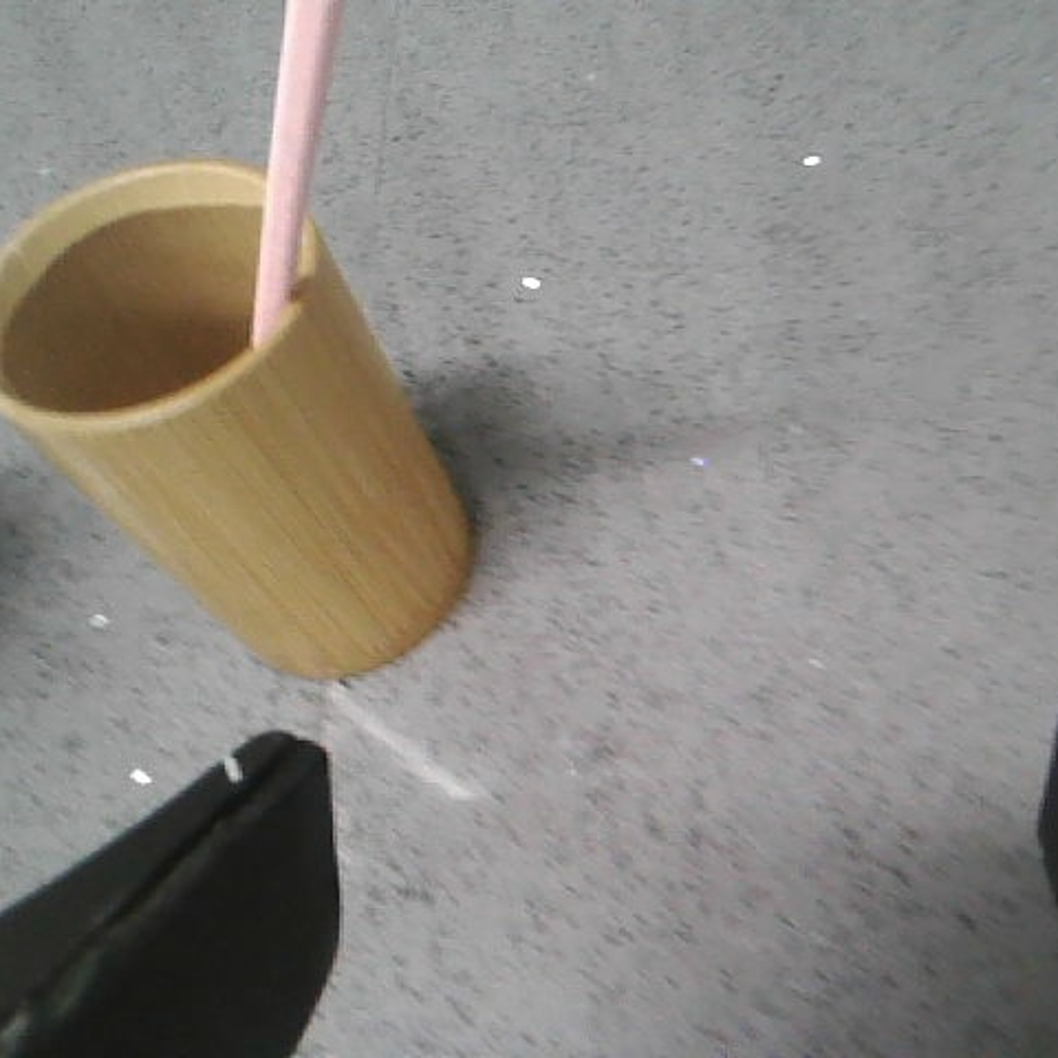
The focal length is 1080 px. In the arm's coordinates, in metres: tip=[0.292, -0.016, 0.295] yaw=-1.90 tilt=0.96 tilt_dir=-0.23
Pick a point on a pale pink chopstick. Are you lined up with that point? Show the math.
Pale pink chopstick: at (298, 115)
Going straight down, the gripper lands at: (802, 1051)
Gap right in the picture ≈ -0.065 m
Gap up in the picture ≈ 0.127 m
Picture right, in the arm's axes = (cos(yaw), sin(yaw)) = (cos(-1.90), sin(-1.90)) = (-0.323, -0.946)
Picture up, in the arm's axes = (-sin(yaw), cos(yaw)) = (0.946, -0.323)
Move = gap right × picture right + gap up × picture up = -0.065 × (-0.323, -0.946) + 0.127 × (0.946, -0.323) = (0.141, 0.020) m
New position = tip + move = (0.292, -0.016) + (0.141, 0.020) = (0.433, 0.004) m
Length of the move = √(0.141² + 0.020²) = 0.142 m
Lined up (within 0.02 m)? 0.142 ≥ 0.02, so no
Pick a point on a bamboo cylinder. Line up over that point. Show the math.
Bamboo cylinder: at (274, 468)
Going straight down, the gripper lands at: (802, 1051)
Gap right in the picture ≈ -0.105 m
Gap up in the picture ≈ 0.111 m
Picture right, in the arm's axes = (cos(yaw), sin(yaw)) = (cos(-1.90), sin(-1.90)) = (-0.323, -0.946)
Picture up, in the arm's axes = (-sin(yaw), cos(yaw)) = (0.946, -0.323)
Move = gap right × picture right + gap up × picture up = -0.105 × (-0.323, -0.946) + 0.111 × (0.946, -0.323) = (0.139, 0.063) m
New position = tip + move = (0.292, -0.016) + (0.139, 0.063) = (0.431, 0.047) m
Length of the move = √(0.139² + 0.063²) = 0.153 m
Lined up already (within 0.02 m)? 0.153 ≥ 0.02, so no
